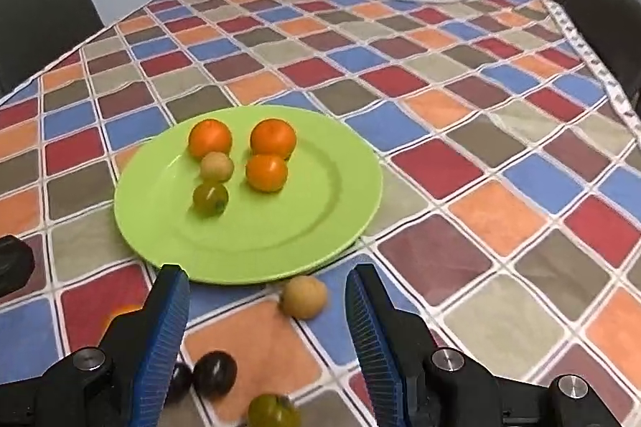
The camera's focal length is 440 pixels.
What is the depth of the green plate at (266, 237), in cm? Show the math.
Actual size ≈ 20.8 cm
Opposite edges: (114, 209), (381, 180)
Size in pixels = √((381 - 114)² + (209 - 180)²) = 269 px
Distance = focal length · actual size / size in pixels = 440 · 20.8 / 269 = 34.0 cm
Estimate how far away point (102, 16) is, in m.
1.383
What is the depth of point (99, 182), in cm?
38.8
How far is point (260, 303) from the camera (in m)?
0.274
